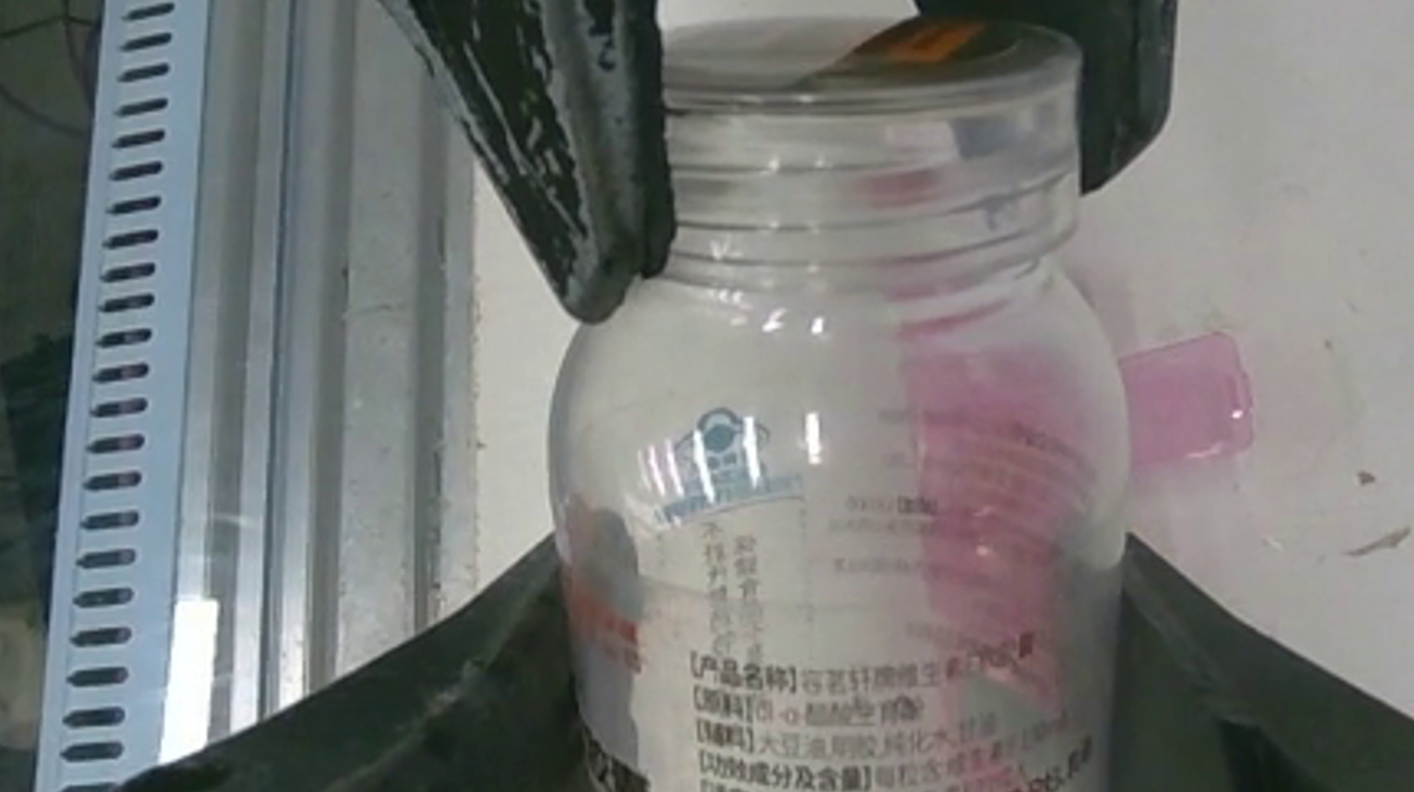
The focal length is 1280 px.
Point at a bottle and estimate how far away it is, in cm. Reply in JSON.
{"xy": [836, 442], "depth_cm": 9.5}
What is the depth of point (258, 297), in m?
0.375
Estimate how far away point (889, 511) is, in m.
0.096
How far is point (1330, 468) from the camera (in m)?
0.317
